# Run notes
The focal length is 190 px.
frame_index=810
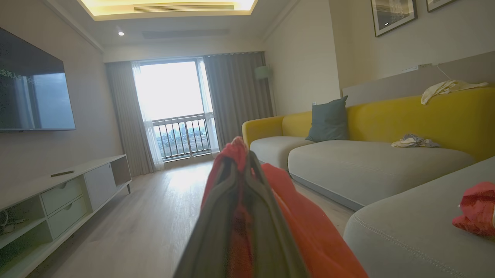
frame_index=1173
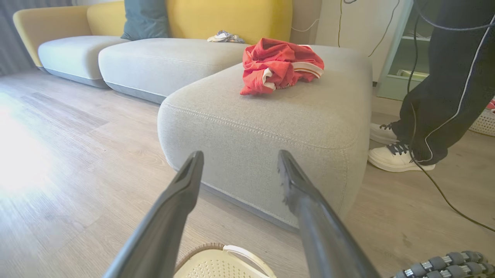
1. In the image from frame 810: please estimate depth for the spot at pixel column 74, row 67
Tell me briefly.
Looks like 7.0 feet.
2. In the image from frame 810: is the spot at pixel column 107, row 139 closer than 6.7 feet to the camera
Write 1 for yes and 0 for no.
0
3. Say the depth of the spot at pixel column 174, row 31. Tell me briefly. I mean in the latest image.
It's about 5.1 feet away.
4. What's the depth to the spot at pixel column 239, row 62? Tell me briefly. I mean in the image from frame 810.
12.3 feet.
